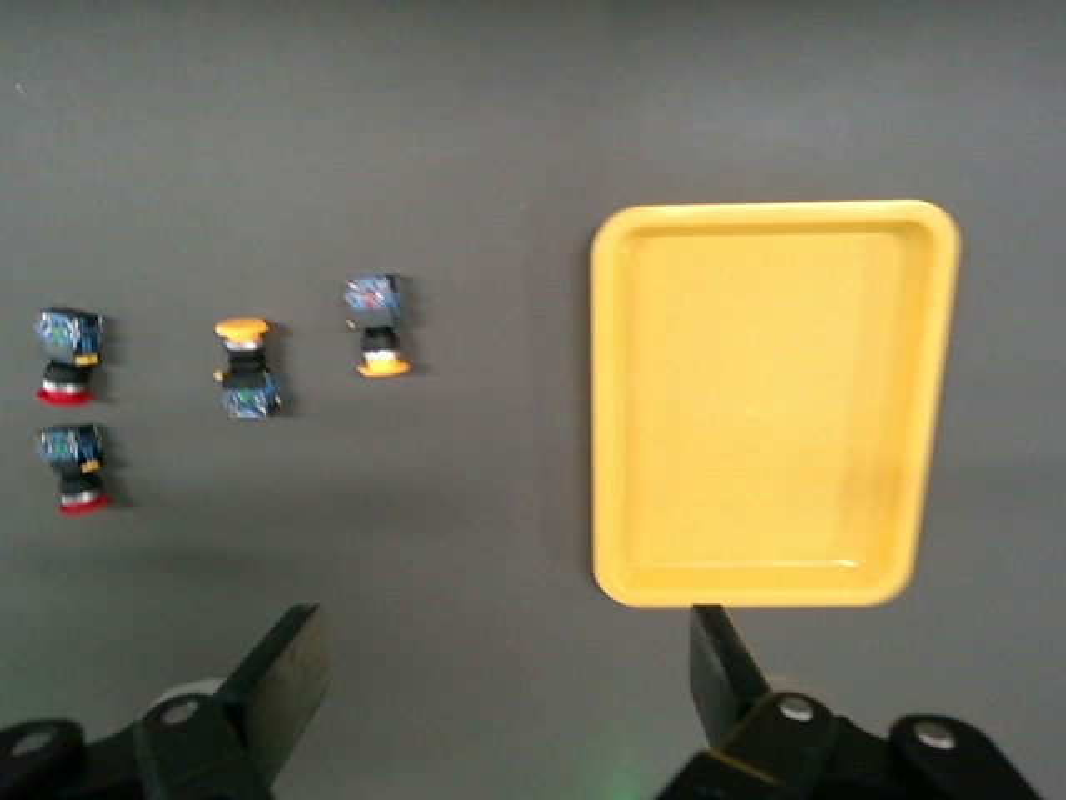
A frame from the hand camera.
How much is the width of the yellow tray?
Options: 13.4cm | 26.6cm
26.6cm

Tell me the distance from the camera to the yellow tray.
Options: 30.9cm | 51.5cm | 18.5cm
51.5cm

